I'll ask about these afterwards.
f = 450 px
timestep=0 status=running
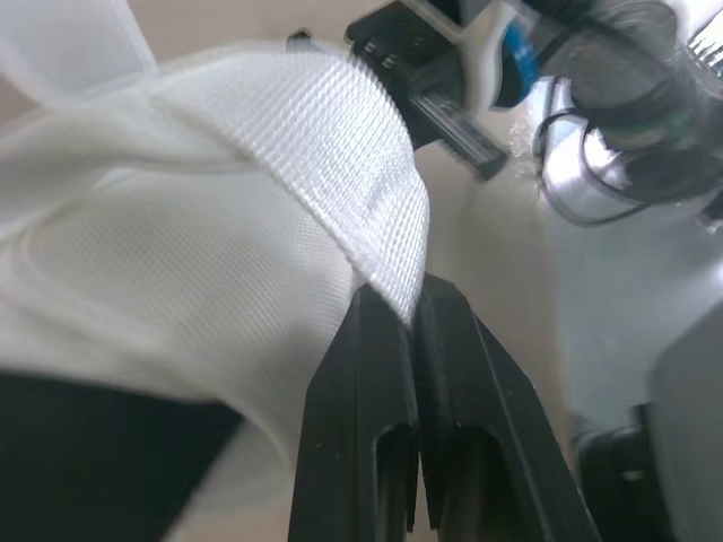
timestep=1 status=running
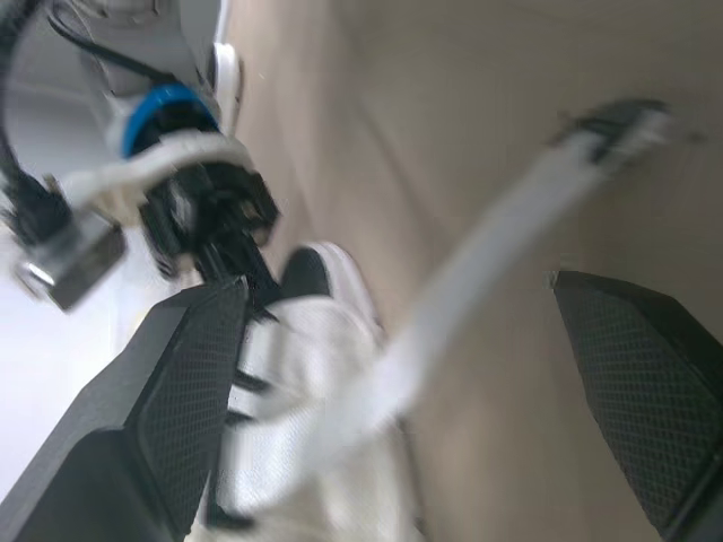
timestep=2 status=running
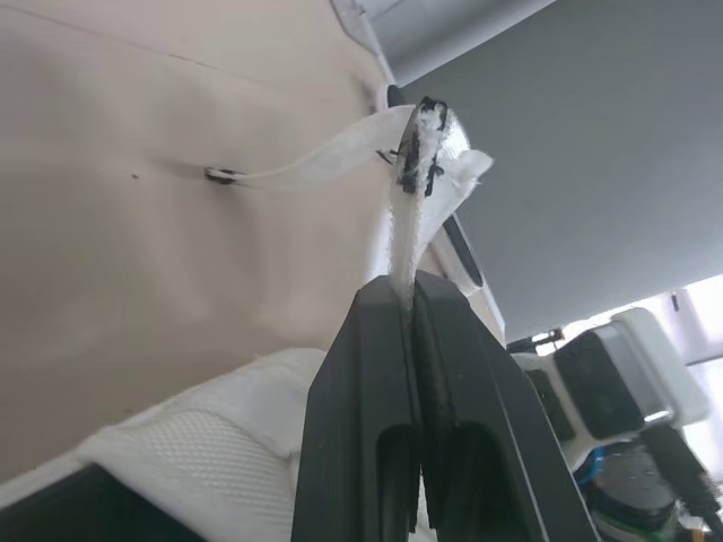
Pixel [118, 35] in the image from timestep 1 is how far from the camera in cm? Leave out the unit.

22.1

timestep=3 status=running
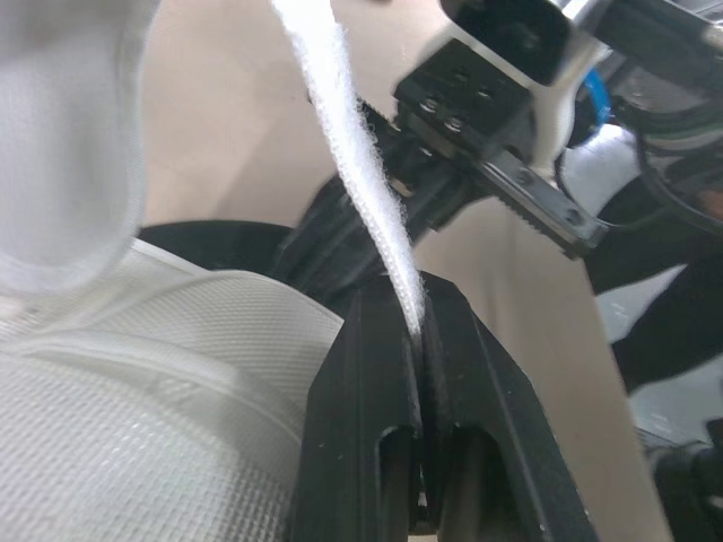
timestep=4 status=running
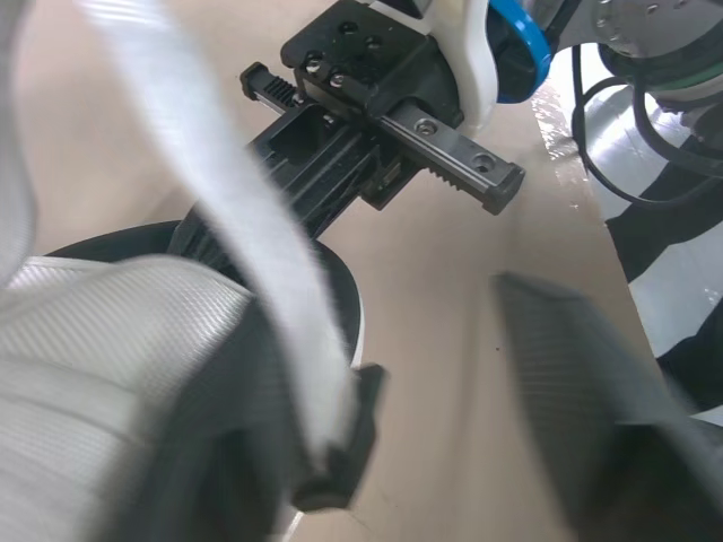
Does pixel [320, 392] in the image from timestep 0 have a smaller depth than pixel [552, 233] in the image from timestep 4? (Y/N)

Y.

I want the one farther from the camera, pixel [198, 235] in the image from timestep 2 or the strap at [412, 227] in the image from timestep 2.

pixel [198, 235] in the image from timestep 2

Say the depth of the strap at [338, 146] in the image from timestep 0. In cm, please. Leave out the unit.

7.3

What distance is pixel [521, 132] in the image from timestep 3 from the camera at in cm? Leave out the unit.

13.9

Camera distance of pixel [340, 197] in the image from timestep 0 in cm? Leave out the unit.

7.0

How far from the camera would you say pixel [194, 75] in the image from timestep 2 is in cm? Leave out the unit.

20.2

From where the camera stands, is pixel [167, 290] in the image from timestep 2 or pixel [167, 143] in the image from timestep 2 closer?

pixel [167, 290] in the image from timestep 2

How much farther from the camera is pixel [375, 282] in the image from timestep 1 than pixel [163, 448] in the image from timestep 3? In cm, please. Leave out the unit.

15.4

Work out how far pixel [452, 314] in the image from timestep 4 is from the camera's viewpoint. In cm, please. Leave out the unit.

21.1

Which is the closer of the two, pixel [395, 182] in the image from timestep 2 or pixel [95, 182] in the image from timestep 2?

pixel [395, 182] in the image from timestep 2

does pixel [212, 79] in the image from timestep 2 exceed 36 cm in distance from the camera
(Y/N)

N.

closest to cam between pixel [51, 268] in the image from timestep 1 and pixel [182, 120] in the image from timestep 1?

pixel [51, 268] in the image from timestep 1

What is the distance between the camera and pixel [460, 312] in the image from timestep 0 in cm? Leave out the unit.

7.2

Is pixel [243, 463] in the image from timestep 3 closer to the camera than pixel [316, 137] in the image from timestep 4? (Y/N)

Y.

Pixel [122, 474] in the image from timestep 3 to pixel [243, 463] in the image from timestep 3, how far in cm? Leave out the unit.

1.7

